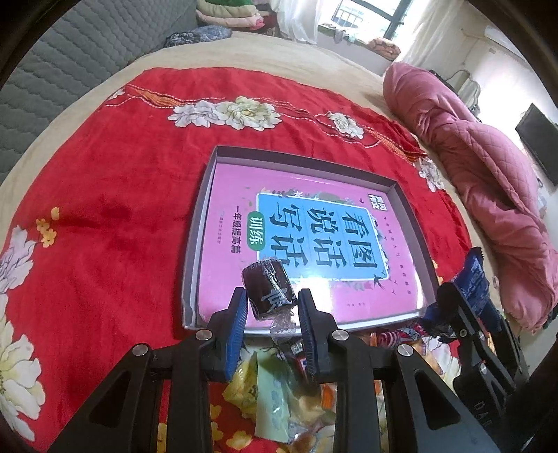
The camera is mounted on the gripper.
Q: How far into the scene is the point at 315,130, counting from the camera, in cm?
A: 36.3 cm
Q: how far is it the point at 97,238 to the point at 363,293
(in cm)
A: 30.6 cm
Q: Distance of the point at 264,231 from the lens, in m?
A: 0.238 m
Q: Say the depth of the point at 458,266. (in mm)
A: 306 mm
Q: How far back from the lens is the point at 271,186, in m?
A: 0.276 m
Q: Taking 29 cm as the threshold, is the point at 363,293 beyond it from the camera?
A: No
